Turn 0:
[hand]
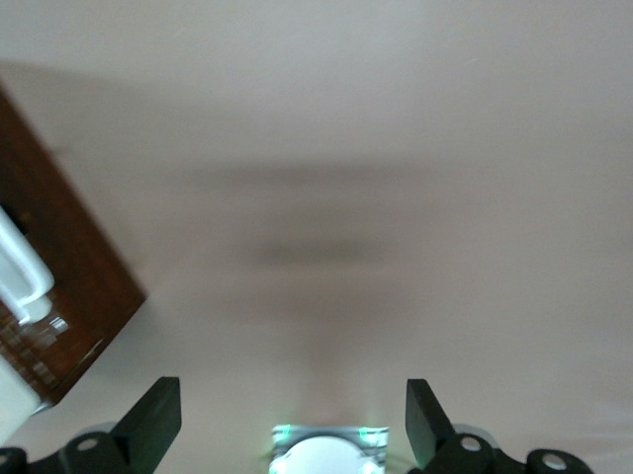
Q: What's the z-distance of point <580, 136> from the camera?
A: Around 0.475 metres
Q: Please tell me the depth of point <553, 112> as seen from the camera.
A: Around 0.463 metres
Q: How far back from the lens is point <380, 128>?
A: Around 0.475 metres
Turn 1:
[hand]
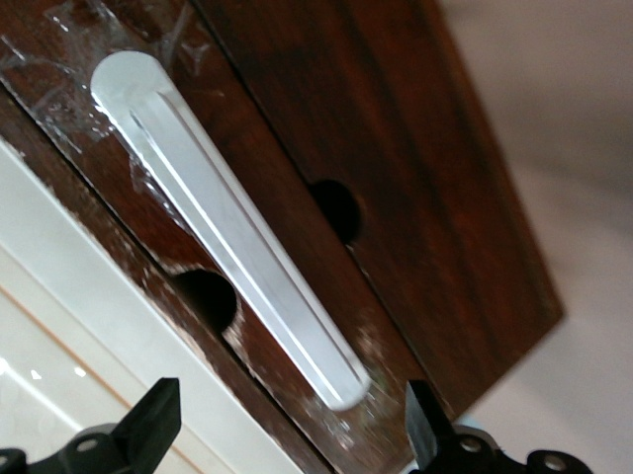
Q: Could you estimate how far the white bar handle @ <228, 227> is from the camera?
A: Around 0.180 metres
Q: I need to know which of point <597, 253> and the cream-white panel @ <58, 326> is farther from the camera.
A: Point <597, 253>
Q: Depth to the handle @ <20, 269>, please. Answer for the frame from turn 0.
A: Around 0.363 metres
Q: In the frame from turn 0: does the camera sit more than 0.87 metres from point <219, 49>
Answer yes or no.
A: No
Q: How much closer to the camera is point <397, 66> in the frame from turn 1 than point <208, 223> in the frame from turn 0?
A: 0.324 metres
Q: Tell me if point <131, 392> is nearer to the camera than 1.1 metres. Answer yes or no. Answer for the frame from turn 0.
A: Yes
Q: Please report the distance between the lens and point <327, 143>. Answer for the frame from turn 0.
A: Around 0.484 metres
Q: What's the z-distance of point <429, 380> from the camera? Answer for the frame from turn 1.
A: Around 0.263 metres
